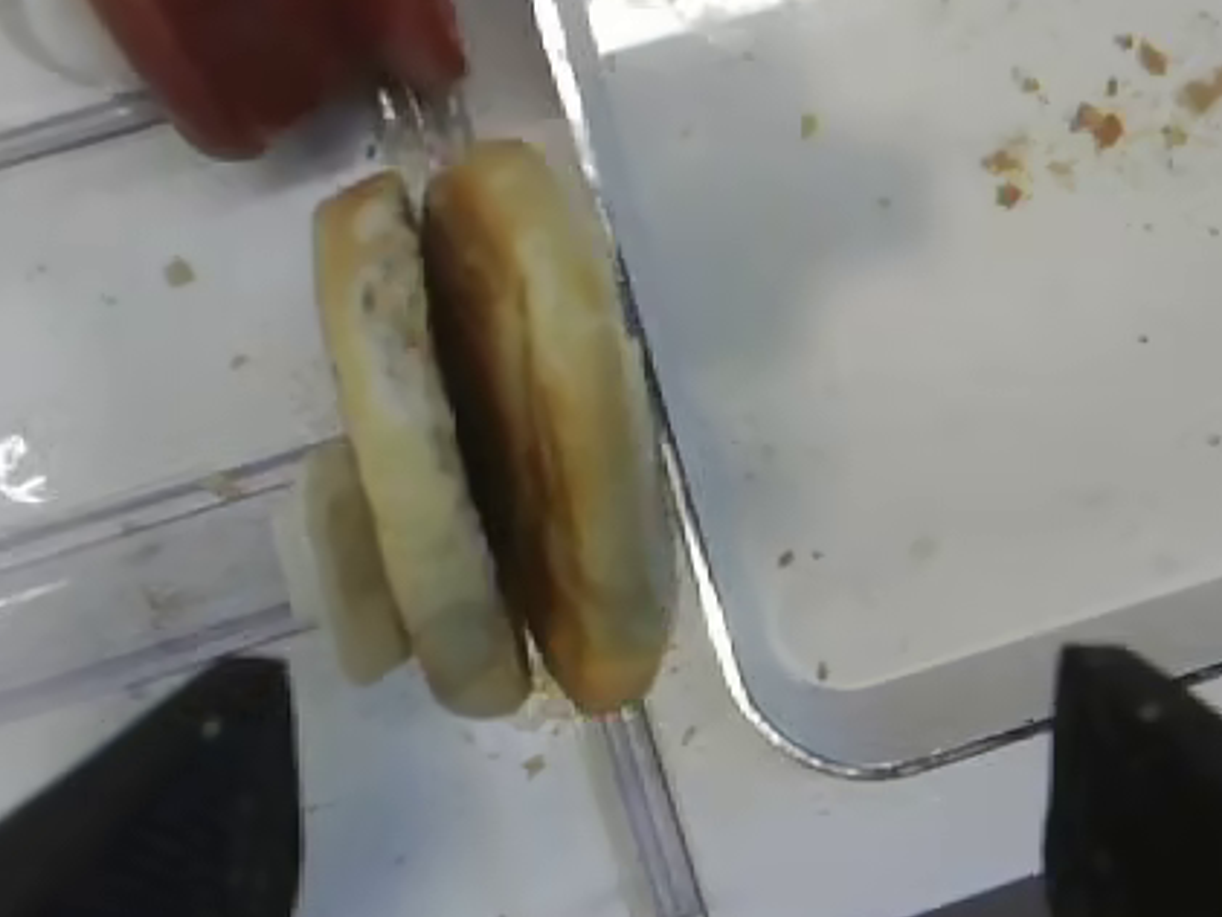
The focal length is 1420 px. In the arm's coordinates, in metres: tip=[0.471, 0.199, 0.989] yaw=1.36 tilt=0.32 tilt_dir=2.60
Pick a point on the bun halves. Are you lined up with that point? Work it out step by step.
Bun halves: pixel (506, 462)
Where the gripper would land: (612, 593)
Error right in the picture ≈ -0.015 m
Error up in the picture ≈ 0.015 m
Picture right, in the arm's axes = (cos(yaw), sin(yaw)) = (cos(1.36), sin(1.36)) = (0.209, 0.978)
Picture up, in the arm's axes = (-sin(yaw), cos(yaw)) = (-0.978, 0.209)
Move = error right * picture right + error up * picture up = -0.015 * (0.209, 0.978) + 0.015 * (-0.978, 0.209) = (-0.018, -0.012) m
Target = tip + move = (0.471, 0.199) + (-0.018, -0.012) = (0.453, 0.187) m
Length of the move = sqrt((-0.018)^2 + (-0.012)^2) = 0.022 m
Lined up (within 0.02 m)? 0.022 >= 0.02, so no
